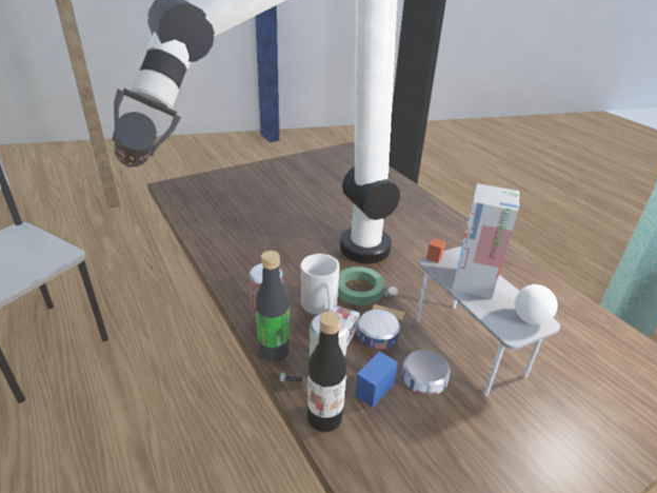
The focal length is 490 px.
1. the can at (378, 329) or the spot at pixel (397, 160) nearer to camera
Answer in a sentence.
Of the can at (378, 329) and the spot at pixel (397, 160), the camera is closer to the can at (378, 329).
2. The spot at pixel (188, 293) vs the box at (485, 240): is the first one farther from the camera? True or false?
true
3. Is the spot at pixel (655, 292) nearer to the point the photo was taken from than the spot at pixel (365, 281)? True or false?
false
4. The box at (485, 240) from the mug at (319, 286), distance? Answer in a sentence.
As the crow flies, the box at (485, 240) to the mug at (319, 286) is 35.1 centimetres.
